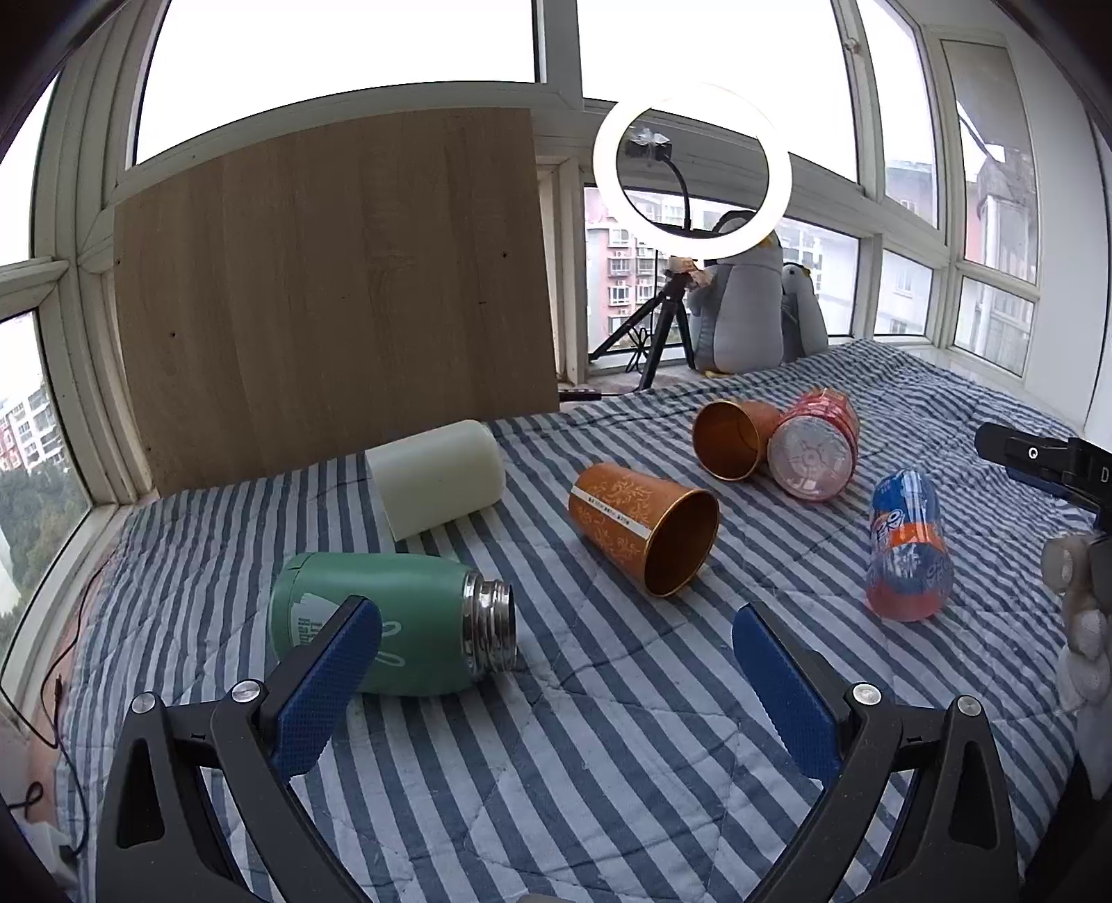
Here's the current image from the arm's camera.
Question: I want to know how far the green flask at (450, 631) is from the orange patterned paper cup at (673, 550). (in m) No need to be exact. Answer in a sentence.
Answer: The estimated distance from the orange patterned paper cup at (673, 550) to the green flask at (450, 631) is 0.16 m.

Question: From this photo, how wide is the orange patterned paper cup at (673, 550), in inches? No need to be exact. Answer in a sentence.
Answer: The physical width of the orange patterned paper cup at (673, 550) comes out to 2 in.

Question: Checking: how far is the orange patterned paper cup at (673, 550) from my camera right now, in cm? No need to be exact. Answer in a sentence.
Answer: In camera coordinates, the orange patterned paper cup at (673, 550) has a depth of 28 cm.

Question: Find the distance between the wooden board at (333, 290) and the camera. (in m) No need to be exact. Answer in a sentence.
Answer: From the lens, the wooden board at (333, 290) is about 0.39 m away.

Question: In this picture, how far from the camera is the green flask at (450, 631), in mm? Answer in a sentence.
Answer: The range from the camera to the green flask at (450, 631) is 178 mm.

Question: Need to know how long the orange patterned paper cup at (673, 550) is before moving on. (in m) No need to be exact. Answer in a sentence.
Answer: The real-world length of the orange patterned paper cup at (673, 550) comes to approximately 0.10 m.

